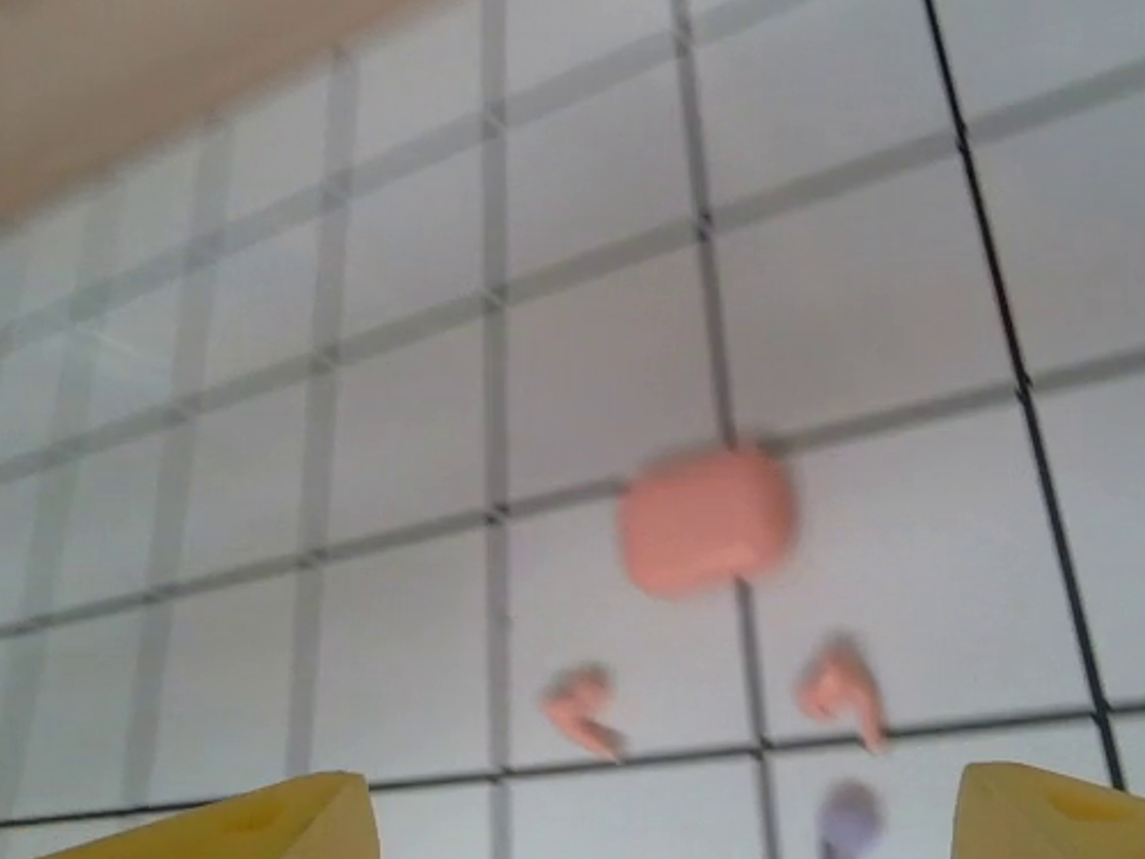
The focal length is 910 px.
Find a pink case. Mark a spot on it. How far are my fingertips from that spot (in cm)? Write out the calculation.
Where the fingertips would meet: at (662, 815), depth: about 9.3 cm
Pink case: at (706, 523), depth: about 29.7 cm
Ahead = object depth - fingertip depth = 29.7 - 9.3 = 20.4 cm
Right of the fingertips: about 1.9 cm
Down from the fingertips: about -2.1 cm
Straight-line distance = sqrt(ahead^2 + right^2 + down^2) = sqrt(20.4^2 + 1.9^2 + (-2.1)^2) = 20.6 cm
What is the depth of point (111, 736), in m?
0.426
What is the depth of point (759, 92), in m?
0.368
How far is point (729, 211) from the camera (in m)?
0.357
